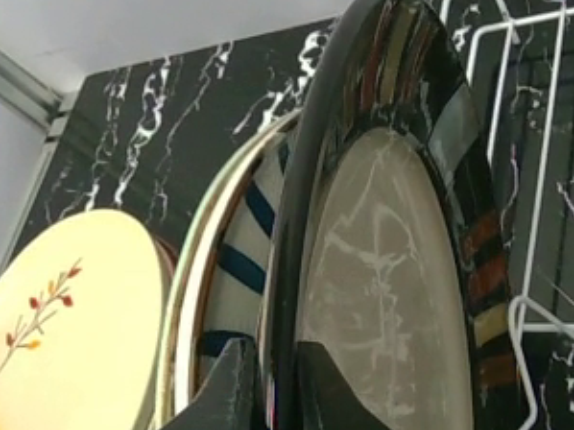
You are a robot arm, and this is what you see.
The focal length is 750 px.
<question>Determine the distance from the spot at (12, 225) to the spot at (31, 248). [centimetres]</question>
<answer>25.3 centimetres</answer>
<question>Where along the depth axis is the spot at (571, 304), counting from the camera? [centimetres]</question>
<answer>35.9 centimetres</answer>
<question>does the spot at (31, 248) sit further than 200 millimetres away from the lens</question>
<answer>yes</answer>
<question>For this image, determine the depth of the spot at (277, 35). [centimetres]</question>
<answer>59.4 centimetres</answer>
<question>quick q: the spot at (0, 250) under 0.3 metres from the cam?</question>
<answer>no</answer>
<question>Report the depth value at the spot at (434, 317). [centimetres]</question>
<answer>24.8 centimetres</answer>
